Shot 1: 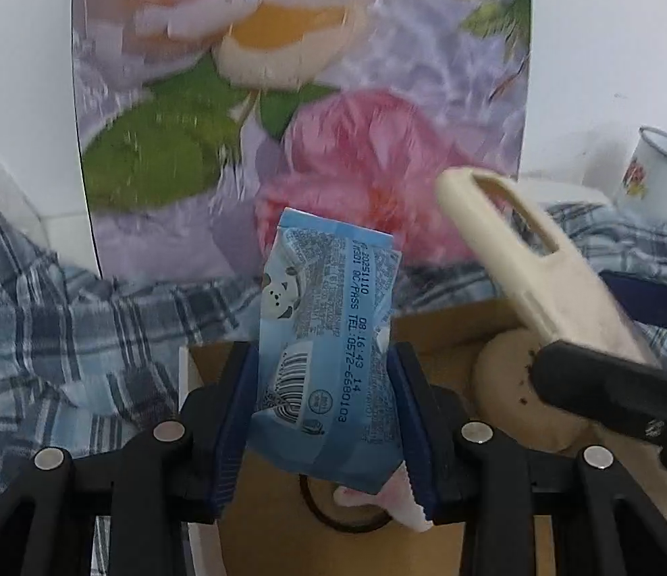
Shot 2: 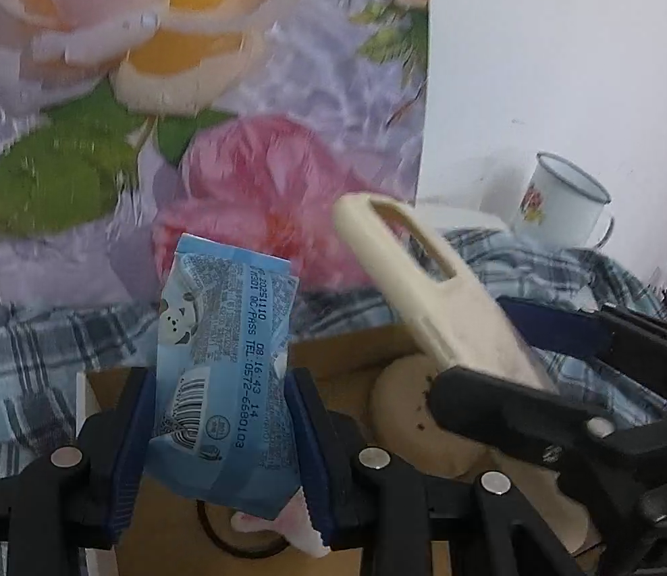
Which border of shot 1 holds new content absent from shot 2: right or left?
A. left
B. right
A
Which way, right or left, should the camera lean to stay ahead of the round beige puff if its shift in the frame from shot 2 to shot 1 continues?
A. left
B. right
B
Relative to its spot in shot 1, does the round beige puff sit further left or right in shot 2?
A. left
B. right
A
